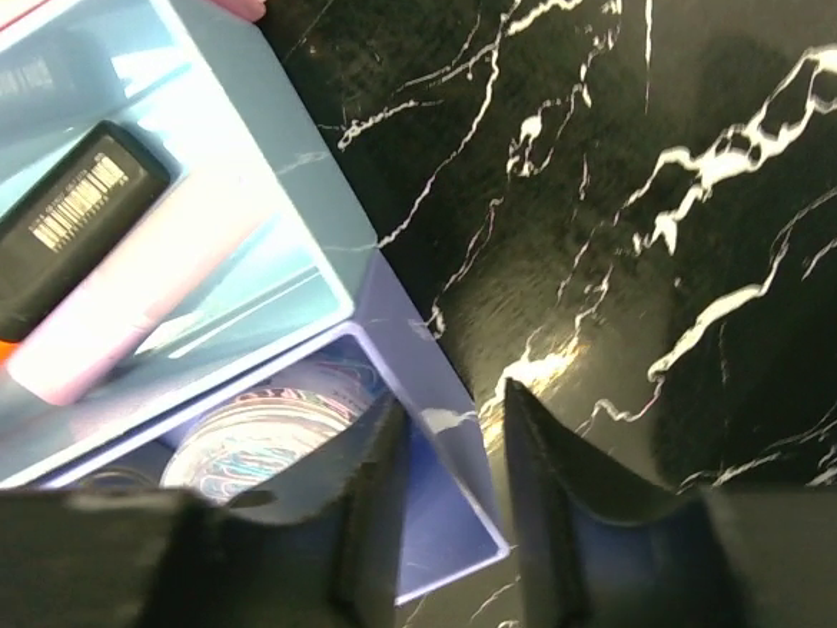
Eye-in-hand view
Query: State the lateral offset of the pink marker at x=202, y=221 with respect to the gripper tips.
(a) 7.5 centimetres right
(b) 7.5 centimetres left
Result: b
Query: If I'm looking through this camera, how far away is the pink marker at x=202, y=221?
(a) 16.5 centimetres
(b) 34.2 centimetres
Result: a
